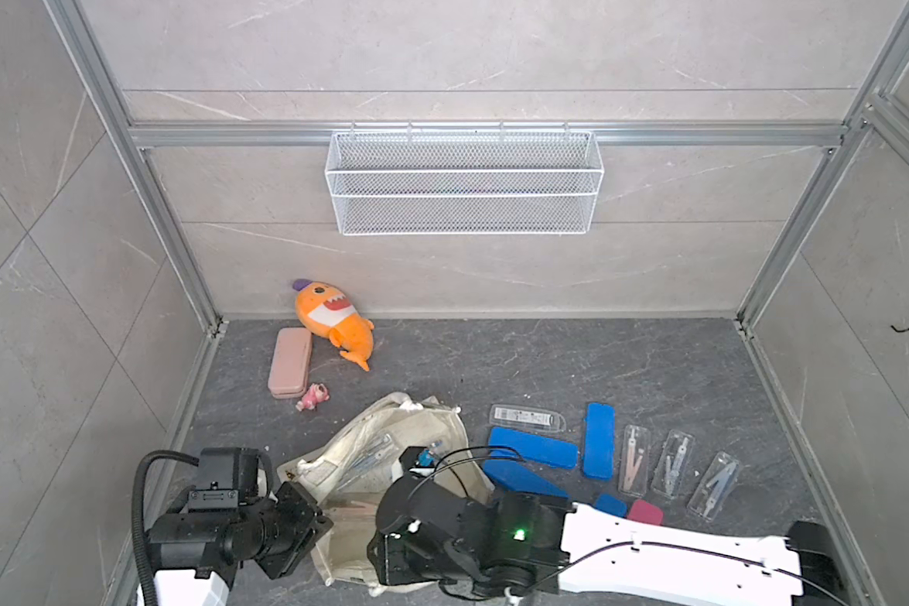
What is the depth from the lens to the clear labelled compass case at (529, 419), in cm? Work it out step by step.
Actual size: about 13.9 cm
Edges: (492, 419), (566, 419)
Size in pixels = 566 - 492 = 74 px
Focal length: about 560 px
Depth = focal length * actual size / size in pixels = 560 * 13.9 / 74 = 105.2 cm
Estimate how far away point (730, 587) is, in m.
0.43
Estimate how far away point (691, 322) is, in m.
1.23
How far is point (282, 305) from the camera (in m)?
1.23
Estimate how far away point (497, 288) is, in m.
1.21
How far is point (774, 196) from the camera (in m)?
1.05
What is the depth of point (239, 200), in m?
1.04
